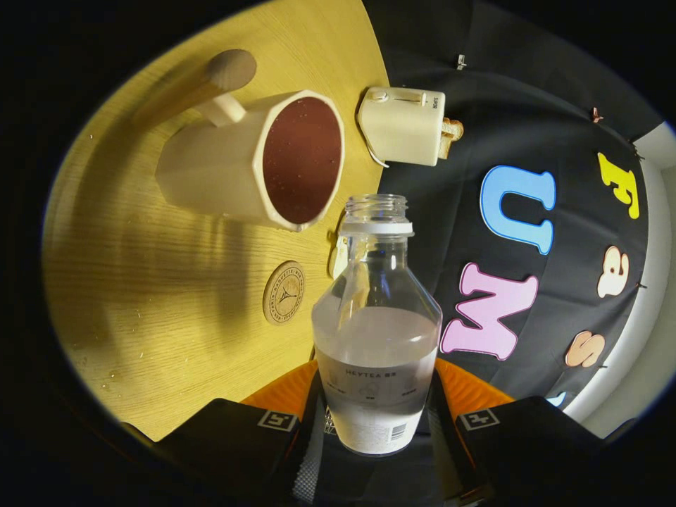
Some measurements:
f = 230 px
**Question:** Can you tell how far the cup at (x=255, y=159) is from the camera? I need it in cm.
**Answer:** 6.6cm.

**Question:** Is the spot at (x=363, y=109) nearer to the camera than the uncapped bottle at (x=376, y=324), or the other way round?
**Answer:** Pretty sure it's the uncapped bottle at (x=376, y=324).

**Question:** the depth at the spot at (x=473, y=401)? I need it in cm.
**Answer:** Its depth is about 6.8cm.

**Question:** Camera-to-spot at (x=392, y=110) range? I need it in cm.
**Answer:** The spot at (x=392, y=110) sits about 31.6cm away.

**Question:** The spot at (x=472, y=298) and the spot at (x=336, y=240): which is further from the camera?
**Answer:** The spot at (x=472, y=298) is farther.

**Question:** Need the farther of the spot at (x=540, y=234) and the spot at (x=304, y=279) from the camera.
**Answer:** The spot at (x=540, y=234) is more distant.

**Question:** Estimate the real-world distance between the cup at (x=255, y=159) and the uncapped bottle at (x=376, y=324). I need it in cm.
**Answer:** Best guess: 8.2cm.

